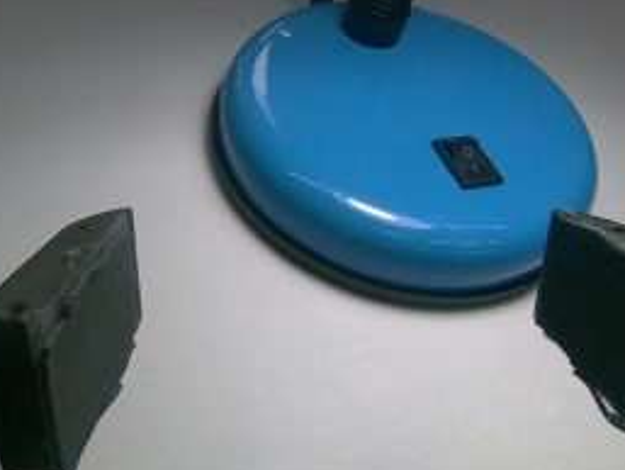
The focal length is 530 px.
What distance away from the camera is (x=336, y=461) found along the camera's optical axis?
0.429 feet

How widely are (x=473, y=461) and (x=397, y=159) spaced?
8.8 centimetres

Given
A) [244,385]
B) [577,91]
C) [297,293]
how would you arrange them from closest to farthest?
[244,385] → [297,293] → [577,91]

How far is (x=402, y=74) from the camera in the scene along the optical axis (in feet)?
0.645

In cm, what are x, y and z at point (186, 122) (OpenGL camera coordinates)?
(-4.8, 4.2, -19.6)

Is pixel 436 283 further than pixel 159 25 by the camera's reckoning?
No

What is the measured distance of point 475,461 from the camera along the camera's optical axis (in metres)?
0.138

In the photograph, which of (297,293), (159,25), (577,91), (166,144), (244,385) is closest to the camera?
(244,385)

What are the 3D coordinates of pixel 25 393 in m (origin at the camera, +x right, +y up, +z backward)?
(-0.035, -0.019, -0.062)

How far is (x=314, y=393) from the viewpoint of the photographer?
141 millimetres

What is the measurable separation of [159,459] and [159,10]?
0.198m

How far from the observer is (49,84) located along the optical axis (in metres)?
0.196

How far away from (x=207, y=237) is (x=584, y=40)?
24.9cm

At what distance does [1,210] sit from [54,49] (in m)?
0.086

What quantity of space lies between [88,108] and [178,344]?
102 mm

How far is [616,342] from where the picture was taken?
3.18 inches

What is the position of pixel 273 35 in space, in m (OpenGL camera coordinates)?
(-0.015, 0.075, -0.197)

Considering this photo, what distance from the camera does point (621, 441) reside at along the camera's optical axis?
5.88 inches

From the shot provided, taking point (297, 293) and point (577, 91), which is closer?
point (297, 293)

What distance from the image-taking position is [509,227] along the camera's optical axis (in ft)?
0.526

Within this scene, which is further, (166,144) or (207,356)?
(166,144)

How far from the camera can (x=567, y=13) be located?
312mm

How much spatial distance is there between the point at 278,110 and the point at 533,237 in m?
0.088
